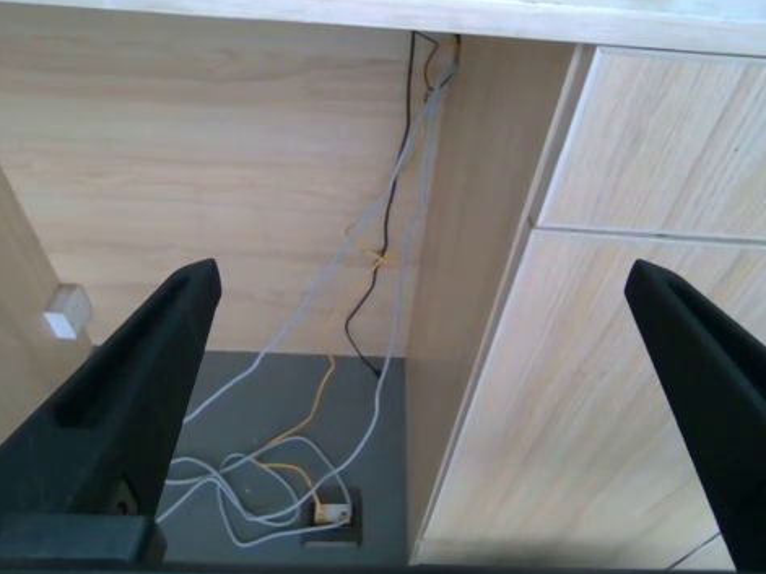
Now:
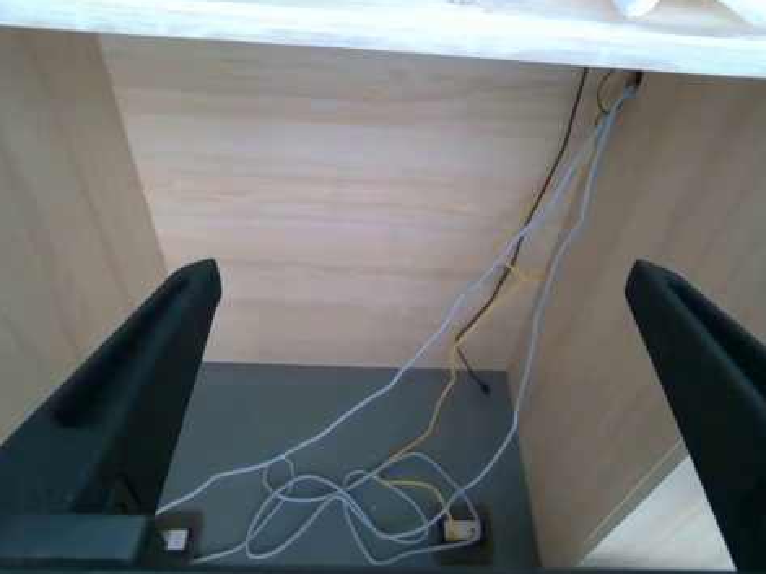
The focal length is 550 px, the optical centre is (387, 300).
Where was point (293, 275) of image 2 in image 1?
[171, 258]
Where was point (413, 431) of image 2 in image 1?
[299, 415]
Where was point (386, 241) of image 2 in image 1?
[255, 223]
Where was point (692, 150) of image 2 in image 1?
[474, 123]
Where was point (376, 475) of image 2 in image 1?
[254, 458]
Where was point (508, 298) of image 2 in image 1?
[388, 282]
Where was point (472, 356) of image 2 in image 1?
[363, 342]
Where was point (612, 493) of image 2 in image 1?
[434, 473]
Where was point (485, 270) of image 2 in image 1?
[360, 254]
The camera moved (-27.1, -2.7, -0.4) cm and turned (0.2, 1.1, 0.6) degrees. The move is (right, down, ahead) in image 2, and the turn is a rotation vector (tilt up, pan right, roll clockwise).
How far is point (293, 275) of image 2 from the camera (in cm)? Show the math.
Same point in image 1: (171, 258)
Lens distortion: small
With the camera's turn undone = (171, 258) rotated by (-0.2, -1.1, -0.6) degrees = (158, 262)
Parallax in x = 158 - 293 = -135 px
Pixels from centre = 158 - 387 = -229 px
Depth = (focal length × move right - pixels from centre × move ahead) / parallax = (550 × (-27.1) - (-229) × (-0.4)) / (-135) = (-14905 - 91.6) / (-135) = -14996.6 / (-135) = 111.1 cm
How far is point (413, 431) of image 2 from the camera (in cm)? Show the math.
Same point in image 1: (299, 415)
Lens distortion: small
With the camera's turn undone = (299, 415) rotated by (-0.2, -1.1, -0.6) degrees = (289, 418)
Parallax in x = 289 - 413 = -124 px
Pixels from centre = 289 - 387 = -98 px
Depth = (focal length × move right - pixels from centre × move ahead) / parallax = (550 × (-27.1) - (-98) × (-0.4)) / (-124) = (-14905 - 39.2) / (-124) = -14944.2 / (-124) = 120.5 cm
